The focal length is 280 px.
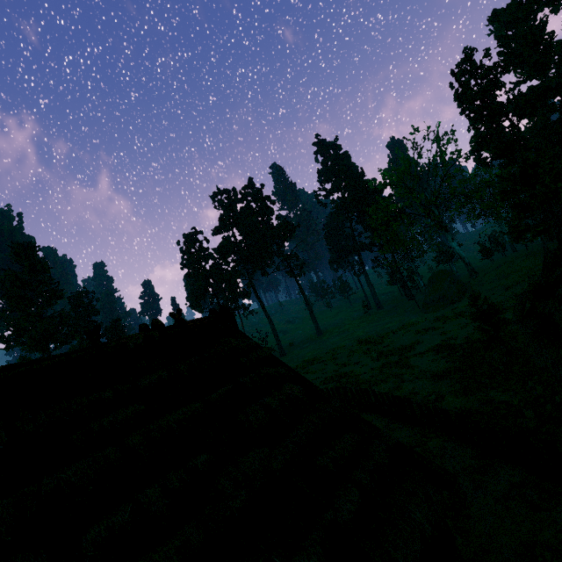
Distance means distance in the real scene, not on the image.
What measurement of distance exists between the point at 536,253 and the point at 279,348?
39.7 metres

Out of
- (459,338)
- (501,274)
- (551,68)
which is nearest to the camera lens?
(459,338)

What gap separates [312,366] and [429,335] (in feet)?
42.3

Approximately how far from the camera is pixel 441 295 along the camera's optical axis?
38.6 meters

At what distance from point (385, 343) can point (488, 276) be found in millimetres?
18597

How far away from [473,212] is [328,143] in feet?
110

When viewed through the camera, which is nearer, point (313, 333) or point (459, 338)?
point (459, 338)

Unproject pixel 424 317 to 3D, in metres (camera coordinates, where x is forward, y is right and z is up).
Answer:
(36.72, 18.76, -4.76)

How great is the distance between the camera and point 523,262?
1310 inches

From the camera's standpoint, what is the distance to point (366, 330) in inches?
1689

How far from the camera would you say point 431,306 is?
3903cm

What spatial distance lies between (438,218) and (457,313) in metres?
14.8

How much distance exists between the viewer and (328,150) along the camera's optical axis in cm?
6975

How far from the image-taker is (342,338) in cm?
4431

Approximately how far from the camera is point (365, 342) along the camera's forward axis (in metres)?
33.8

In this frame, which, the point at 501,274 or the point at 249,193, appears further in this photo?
the point at 249,193

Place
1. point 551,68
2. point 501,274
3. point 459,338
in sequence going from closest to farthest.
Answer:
point 459,338 → point 501,274 → point 551,68

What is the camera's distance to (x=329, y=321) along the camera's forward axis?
69188mm

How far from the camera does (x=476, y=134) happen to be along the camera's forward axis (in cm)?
3297

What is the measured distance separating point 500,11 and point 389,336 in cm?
6280

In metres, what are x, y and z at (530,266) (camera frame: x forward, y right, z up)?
(31.31, 27.84, 1.61)

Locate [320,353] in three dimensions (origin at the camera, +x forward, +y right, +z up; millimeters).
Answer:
(38750, 5510, -9990)

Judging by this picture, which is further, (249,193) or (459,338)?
(249,193)
